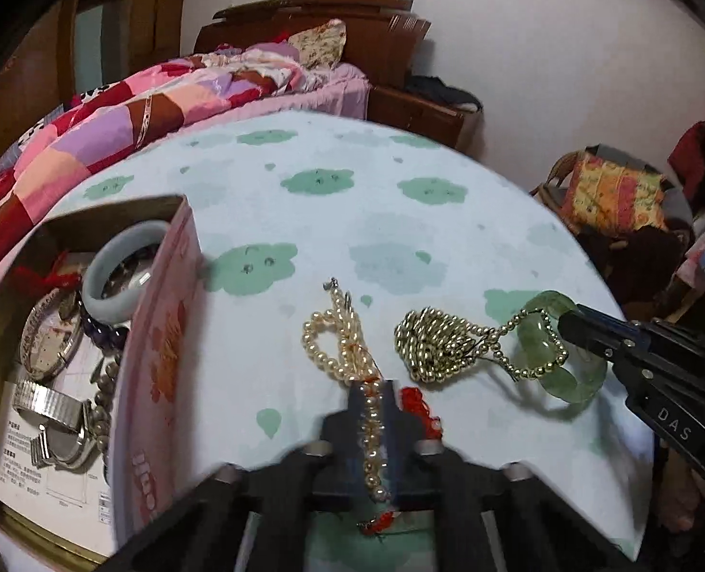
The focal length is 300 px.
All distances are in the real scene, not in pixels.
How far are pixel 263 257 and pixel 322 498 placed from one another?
0.500 feet

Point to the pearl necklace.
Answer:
[338,342]

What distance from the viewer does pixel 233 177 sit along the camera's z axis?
0.247 metres

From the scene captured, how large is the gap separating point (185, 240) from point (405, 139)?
0.981ft

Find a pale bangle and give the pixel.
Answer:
(120, 270)

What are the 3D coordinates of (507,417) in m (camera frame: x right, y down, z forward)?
(0.081, 0.067, 0.128)

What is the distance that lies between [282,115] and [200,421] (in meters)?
0.391

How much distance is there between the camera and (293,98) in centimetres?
103.3

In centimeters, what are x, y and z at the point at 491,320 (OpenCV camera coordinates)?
(8.8, 2.1, 17.2)

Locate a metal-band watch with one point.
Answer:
(53, 414)

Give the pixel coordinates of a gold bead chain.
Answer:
(437, 340)

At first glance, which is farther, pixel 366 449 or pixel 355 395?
pixel 355 395

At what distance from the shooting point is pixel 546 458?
11.1 centimetres

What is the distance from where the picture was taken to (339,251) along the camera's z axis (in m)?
0.197

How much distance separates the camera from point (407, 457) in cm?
7.5

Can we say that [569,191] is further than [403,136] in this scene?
Yes

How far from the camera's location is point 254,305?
0.160m

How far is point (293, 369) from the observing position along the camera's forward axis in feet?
0.450

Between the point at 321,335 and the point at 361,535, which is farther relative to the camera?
the point at 321,335

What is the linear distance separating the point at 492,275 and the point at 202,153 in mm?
310

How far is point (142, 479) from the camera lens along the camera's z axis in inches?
2.60

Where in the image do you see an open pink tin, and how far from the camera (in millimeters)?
[158, 347], 106 millimeters
